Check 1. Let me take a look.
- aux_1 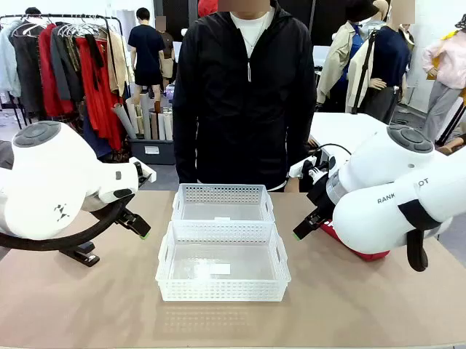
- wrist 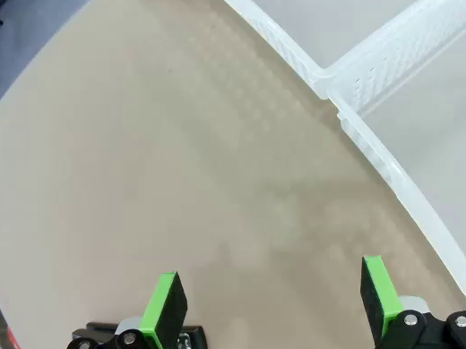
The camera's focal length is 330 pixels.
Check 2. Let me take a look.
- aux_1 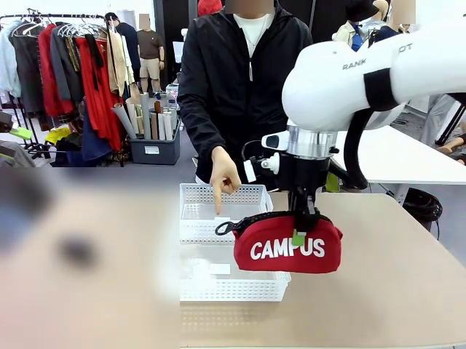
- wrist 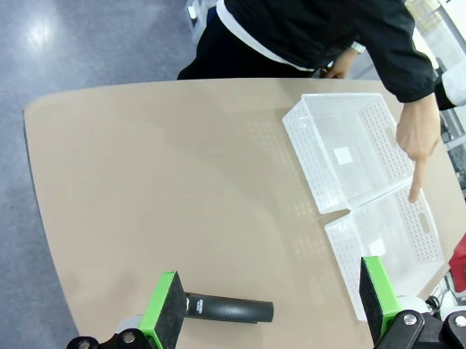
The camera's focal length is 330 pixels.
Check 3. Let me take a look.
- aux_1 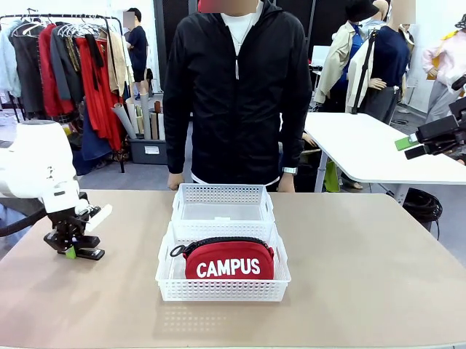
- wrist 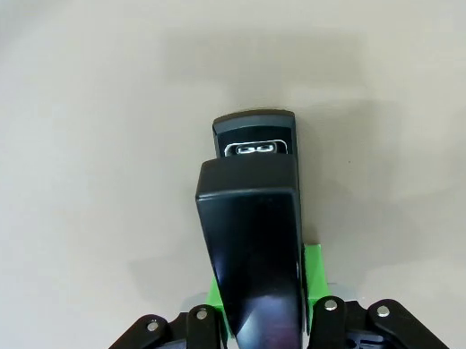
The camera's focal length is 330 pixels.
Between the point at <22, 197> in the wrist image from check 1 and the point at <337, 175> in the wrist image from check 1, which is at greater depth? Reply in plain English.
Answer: The point at <22, 197> in the wrist image from check 1 lies farther out.
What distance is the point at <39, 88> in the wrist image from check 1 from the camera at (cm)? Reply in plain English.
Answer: The point at <39, 88> in the wrist image from check 1 sits about 32.9 cm away.
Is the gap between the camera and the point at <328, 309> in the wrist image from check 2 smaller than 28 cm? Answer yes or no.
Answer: no
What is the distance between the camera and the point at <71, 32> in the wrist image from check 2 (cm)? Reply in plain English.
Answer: About 139.9 cm from the camera.
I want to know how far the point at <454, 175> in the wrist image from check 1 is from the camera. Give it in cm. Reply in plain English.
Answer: The point at <454, 175> in the wrist image from check 1 sits about 21.2 cm away.
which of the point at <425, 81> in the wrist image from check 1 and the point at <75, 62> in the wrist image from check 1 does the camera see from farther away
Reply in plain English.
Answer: The point at <75, 62> in the wrist image from check 1, it's more distant.
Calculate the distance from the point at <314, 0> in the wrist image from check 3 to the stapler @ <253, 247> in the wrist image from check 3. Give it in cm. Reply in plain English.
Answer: Roughly 9.4 cm.
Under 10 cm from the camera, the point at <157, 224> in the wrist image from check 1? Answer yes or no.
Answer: no
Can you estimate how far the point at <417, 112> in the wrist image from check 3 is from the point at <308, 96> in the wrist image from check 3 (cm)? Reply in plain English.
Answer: It comes to 4.9 cm.
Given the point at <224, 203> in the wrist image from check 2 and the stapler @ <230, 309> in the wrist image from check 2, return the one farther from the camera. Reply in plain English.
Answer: The point at <224, 203> in the wrist image from check 2 is further.
